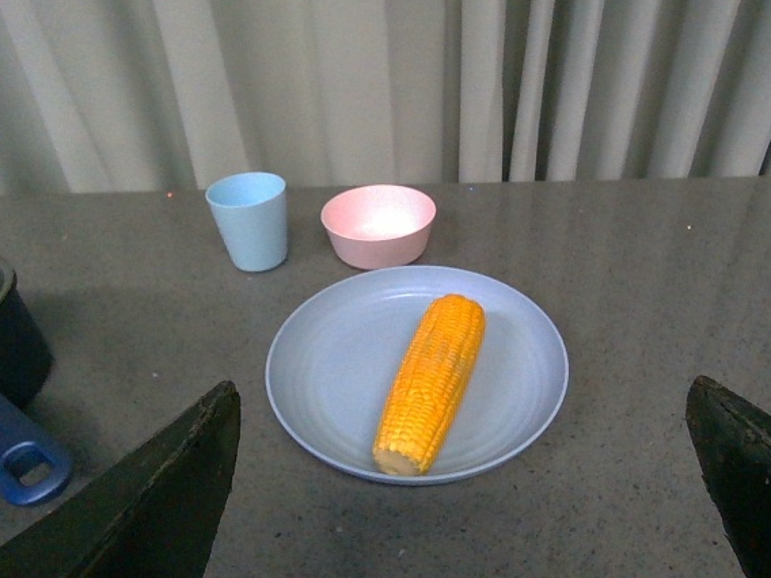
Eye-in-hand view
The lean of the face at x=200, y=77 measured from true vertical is 4 degrees.
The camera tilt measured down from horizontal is 36 degrees.
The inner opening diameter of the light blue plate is 21.1 cm.
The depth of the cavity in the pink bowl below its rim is 3.9 cm.
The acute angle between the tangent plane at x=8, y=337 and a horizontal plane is 86 degrees.
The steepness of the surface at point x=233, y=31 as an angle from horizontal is 88 degrees.
